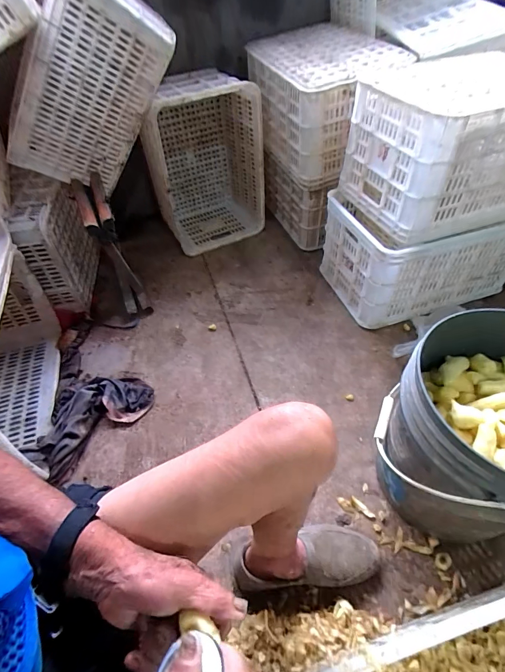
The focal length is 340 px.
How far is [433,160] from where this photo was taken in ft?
2.35

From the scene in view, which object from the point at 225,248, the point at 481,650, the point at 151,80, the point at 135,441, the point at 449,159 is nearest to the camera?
the point at 481,650

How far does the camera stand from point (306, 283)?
1201mm

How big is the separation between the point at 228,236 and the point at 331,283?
49.1cm

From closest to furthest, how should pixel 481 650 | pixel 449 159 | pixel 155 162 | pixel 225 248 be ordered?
pixel 481 650 < pixel 449 159 < pixel 155 162 < pixel 225 248

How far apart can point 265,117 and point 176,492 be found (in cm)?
129.8

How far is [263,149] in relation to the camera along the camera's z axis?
1.31 metres

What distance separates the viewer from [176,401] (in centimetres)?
94.5

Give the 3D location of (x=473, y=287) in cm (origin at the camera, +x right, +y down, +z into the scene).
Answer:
(68.6, -15.0, 106.9)

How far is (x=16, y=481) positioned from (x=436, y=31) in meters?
1.40

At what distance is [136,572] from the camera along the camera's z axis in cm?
30.1

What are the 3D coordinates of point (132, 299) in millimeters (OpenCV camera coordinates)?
(-402, -124, 1156)

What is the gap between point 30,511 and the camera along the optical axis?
0.33 meters

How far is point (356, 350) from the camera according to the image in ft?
3.36

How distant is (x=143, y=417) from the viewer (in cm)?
90.6

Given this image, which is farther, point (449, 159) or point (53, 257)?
point (53, 257)

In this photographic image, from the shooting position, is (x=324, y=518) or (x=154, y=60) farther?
(x=154, y=60)

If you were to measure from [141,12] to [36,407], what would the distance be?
3.507 feet

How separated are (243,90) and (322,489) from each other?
1.18m

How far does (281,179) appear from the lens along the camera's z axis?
1302 mm

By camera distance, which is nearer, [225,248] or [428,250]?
[428,250]

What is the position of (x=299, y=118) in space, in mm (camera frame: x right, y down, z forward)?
(137, -642, 1014)

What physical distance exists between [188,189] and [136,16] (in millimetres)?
629
